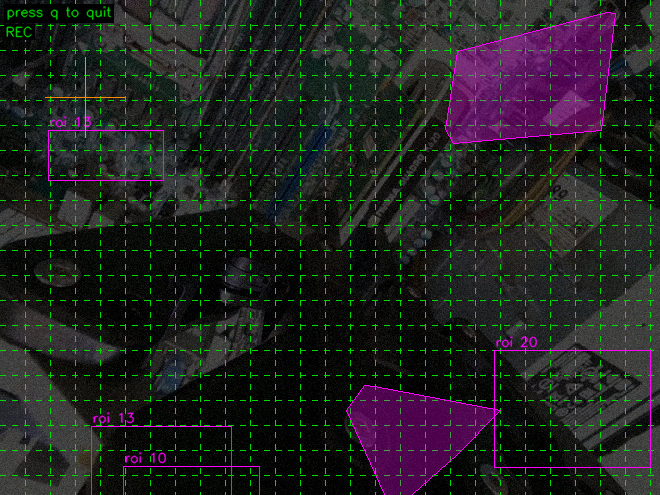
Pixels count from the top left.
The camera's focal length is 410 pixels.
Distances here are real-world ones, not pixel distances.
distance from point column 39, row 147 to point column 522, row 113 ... 33.4 centimeters.
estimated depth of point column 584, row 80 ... 21.9 centimeters.
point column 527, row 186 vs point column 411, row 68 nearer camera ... Point column 527, row 186.
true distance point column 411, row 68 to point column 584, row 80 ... 9.8 centimeters.
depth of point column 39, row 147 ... 28.1 centimeters.
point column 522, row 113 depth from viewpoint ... 27.6 centimeters.
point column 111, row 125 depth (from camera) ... 26.7 centimeters.
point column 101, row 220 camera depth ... 28.0 centimeters.
